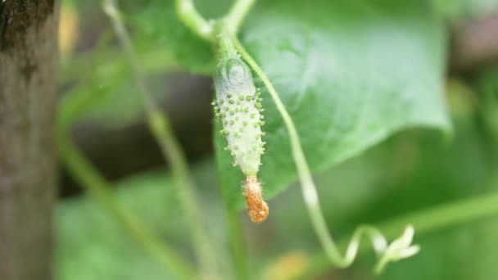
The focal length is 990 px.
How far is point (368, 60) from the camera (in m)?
0.39
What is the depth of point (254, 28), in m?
0.36
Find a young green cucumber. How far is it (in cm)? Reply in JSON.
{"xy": [242, 126], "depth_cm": 26.6}
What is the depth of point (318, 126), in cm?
34.7
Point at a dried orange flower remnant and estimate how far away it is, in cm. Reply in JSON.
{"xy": [255, 200], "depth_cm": 26.9}
